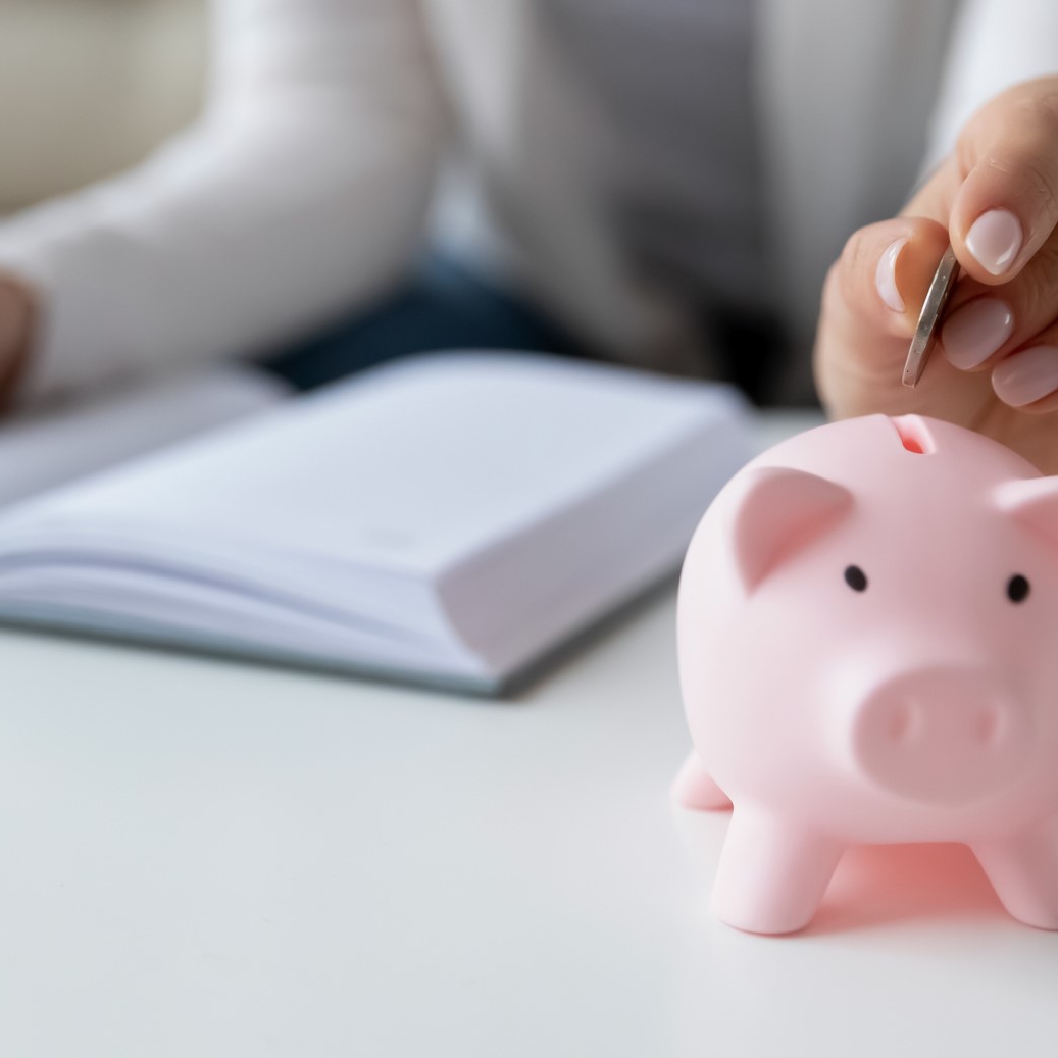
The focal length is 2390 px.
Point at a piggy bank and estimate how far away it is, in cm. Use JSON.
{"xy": [898, 663], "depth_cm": 35.5}
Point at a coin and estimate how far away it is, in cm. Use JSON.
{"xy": [929, 319], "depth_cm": 37.7}
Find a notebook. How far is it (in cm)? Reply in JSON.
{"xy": [216, 512], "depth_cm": 51.1}
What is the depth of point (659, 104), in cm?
82.6
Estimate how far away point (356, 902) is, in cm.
39.6
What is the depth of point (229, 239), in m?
0.755
